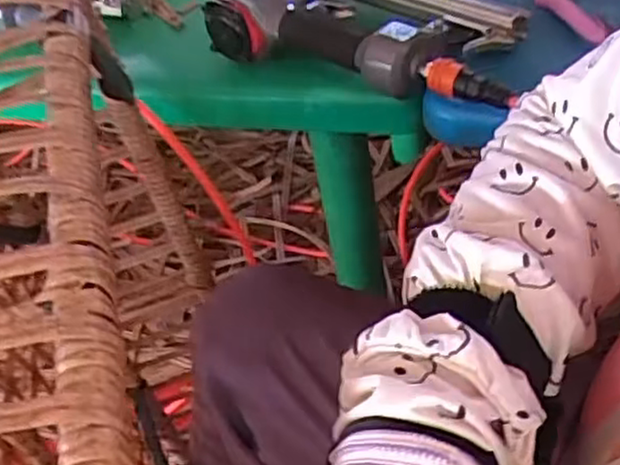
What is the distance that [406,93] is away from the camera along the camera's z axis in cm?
56.6

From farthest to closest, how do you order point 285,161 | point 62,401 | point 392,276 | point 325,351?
point 285,161
point 392,276
point 325,351
point 62,401

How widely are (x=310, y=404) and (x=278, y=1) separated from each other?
0.345 m

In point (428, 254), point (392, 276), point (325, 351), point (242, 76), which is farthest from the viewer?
point (392, 276)

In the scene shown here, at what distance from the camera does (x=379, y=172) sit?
3.961 feet

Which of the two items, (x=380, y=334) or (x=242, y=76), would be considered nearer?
(x=380, y=334)

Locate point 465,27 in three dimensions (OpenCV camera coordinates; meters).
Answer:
(0.128, -0.167, 0.583)

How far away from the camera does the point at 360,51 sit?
564mm

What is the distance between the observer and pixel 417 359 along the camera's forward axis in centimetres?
23.7

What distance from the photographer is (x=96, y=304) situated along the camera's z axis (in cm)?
26.5

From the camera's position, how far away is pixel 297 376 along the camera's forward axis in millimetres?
490

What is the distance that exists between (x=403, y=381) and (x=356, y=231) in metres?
0.656

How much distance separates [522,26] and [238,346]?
0.343 meters

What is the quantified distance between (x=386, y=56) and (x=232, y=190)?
707 millimetres

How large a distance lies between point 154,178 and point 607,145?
1.356 feet

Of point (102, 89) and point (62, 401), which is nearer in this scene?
point (62, 401)

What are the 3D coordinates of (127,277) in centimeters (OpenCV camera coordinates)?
(-17.5, 4.5, 70.7)

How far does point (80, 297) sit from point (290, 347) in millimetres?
244

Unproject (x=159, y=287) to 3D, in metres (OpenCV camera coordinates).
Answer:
(-0.145, 0.055, 0.710)

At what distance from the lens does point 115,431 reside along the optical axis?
8.92 inches

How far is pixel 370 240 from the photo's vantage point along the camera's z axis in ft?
2.959

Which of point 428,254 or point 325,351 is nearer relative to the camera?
point 428,254

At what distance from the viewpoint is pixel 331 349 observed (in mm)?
494
